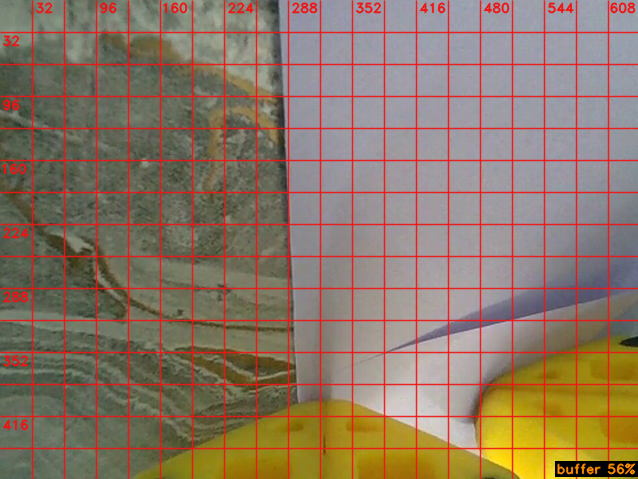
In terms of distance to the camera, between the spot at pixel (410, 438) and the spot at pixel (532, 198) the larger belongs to the spot at pixel (532, 198).
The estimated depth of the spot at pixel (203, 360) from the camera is 8 cm.
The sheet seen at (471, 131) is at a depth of 8 cm.
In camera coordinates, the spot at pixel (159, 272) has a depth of 7 cm.
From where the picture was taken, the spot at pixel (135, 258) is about 6 cm away.
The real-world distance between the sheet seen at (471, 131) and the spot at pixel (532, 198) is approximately 2 cm.
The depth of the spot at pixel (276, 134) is 7 cm.
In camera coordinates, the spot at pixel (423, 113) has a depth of 7 cm.
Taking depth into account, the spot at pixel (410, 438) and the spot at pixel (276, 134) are 5 cm apart.
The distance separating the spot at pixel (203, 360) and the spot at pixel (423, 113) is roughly 5 cm.
